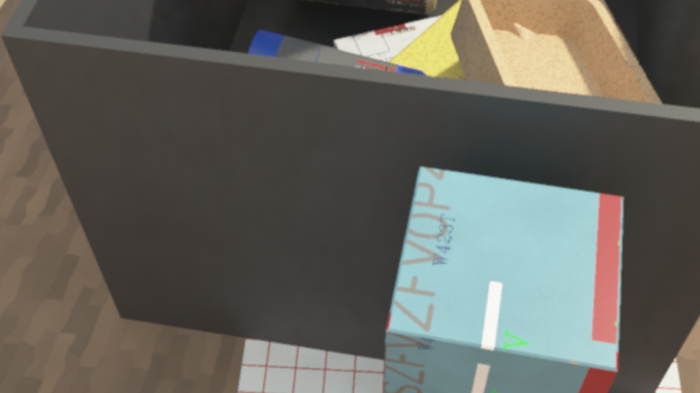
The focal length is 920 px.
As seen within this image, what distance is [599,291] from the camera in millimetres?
306

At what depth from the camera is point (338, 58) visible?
0.507 meters

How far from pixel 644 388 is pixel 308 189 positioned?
0.220 metres

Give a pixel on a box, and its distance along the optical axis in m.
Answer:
(498, 339), 0.296 m

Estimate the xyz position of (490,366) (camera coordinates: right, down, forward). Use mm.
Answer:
(47, 56, 303)

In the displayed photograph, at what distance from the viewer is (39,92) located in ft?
1.250

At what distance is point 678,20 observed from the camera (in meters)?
0.532

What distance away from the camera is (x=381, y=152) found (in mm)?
371

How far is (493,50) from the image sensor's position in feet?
1.435

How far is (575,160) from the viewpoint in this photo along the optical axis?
0.354 metres

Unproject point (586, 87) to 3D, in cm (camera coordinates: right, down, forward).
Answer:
(12.3, -5.7, 47.8)

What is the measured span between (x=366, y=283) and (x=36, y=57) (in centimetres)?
18.7

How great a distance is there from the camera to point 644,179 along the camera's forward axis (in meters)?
0.355
